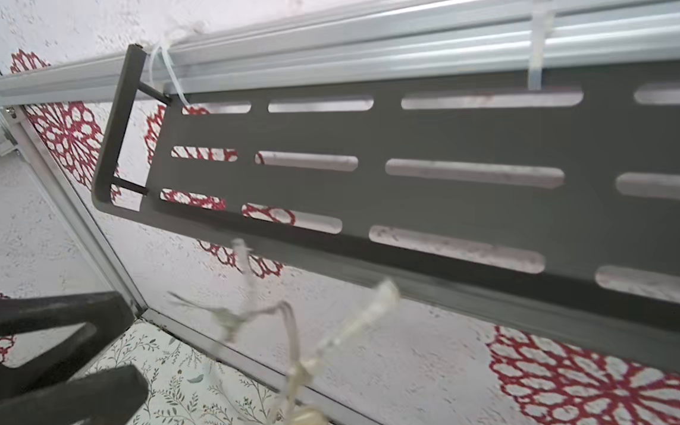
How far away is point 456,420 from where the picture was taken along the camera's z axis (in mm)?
426

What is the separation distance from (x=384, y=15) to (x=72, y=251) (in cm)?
69.7

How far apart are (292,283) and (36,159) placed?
479 mm

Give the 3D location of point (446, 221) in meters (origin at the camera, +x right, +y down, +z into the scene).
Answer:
(0.046, 0.005, 0.188)

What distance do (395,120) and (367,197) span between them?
0.128 feet

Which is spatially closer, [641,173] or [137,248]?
[641,173]

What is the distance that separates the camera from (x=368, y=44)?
22.0cm

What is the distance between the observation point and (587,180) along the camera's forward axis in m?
0.17

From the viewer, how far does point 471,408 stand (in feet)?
1.32

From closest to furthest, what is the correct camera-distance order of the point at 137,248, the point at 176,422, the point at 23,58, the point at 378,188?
the point at 378,188 → the point at 23,58 → the point at 176,422 → the point at 137,248

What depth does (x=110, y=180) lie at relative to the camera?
0.27m

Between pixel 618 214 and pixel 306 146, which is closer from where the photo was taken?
pixel 618 214

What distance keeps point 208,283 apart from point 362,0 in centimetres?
42.8

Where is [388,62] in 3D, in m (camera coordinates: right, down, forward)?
(0.023, -0.069, 0.214)

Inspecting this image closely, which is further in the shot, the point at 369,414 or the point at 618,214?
the point at 369,414

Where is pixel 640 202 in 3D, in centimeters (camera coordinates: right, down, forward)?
(10.4, -0.2, 15.9)

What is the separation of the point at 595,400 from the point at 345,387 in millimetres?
274

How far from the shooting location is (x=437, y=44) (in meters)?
0.20

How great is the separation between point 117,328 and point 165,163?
171mm

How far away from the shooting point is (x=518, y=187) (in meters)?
0.18

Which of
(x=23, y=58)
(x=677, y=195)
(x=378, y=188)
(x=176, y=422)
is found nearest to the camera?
(x=677, y=195)

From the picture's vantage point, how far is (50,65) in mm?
442

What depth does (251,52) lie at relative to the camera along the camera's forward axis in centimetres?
25.1
